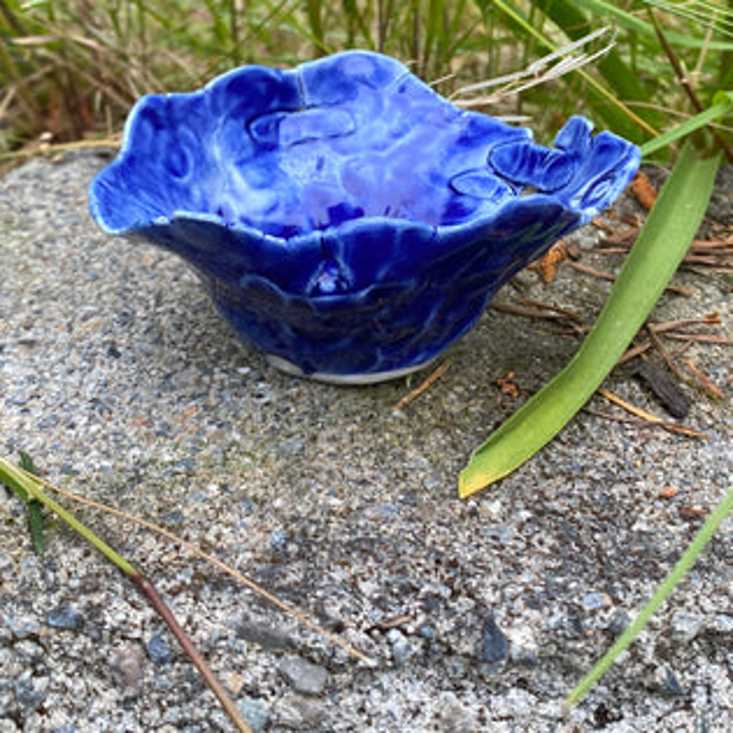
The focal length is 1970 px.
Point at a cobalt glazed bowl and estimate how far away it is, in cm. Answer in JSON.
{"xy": [347, 205], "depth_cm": 43.0}
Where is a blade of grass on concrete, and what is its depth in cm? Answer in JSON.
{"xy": [608, 324], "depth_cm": 40.5}
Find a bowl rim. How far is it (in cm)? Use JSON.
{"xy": [359, 222], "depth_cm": 36.2}
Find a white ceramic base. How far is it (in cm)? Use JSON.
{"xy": [350, 378], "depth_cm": 40.4}
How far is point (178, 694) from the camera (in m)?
0.358
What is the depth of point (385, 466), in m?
0.391
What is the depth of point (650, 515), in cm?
38.3
